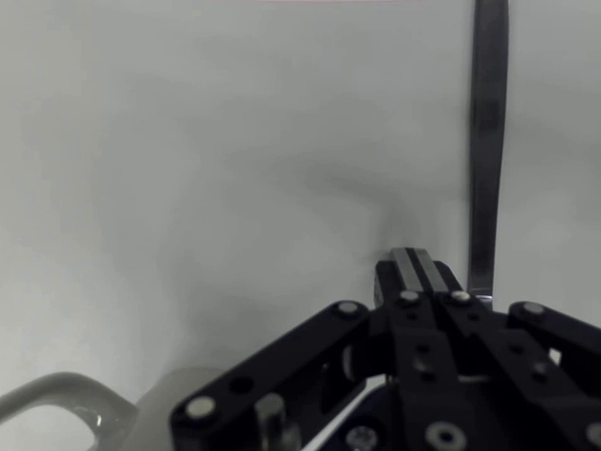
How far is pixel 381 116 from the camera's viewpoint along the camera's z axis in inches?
6.06

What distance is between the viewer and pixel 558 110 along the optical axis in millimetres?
147

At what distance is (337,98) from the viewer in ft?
0.505

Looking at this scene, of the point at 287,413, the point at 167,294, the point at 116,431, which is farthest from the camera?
the point at 167,294

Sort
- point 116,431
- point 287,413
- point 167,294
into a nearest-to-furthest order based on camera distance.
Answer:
point 287,413
point 116,431
point 167,294

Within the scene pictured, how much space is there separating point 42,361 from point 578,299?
8.89 inches

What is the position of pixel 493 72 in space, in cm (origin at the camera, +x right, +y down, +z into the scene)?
(6.7, -5.3, 14.5)

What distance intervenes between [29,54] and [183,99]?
2.29 inches

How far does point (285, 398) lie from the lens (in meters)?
0.092

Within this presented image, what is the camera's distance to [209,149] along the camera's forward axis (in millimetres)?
164

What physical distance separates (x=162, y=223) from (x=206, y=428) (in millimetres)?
107

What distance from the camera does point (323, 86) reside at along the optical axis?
0.154 metres

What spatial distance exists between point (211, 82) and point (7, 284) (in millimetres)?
122

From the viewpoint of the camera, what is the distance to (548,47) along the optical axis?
14.2 cm

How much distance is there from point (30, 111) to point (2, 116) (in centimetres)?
1.1

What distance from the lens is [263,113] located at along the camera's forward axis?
0.520ft

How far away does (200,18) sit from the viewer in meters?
0.153

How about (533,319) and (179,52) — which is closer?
(533,319)

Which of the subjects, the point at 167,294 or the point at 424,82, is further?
the point at 167,294

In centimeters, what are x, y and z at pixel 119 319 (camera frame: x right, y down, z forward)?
(-7.6, 4.0, 18.6)

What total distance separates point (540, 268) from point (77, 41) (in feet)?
0.630

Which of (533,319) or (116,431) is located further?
(116,431)

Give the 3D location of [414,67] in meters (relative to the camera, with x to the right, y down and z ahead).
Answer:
(0.040, -0.055, 0.149)
